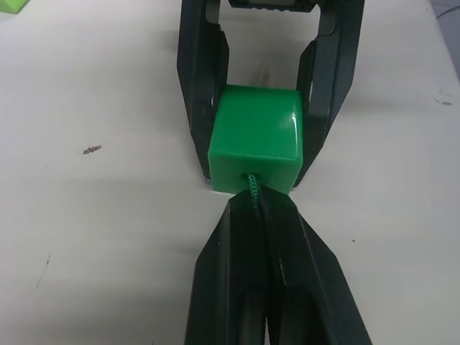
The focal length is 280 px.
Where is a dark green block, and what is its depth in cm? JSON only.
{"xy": [257, 139], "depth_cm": 8.9}
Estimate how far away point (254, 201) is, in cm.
8.8
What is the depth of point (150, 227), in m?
0.105
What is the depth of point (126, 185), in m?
0.114
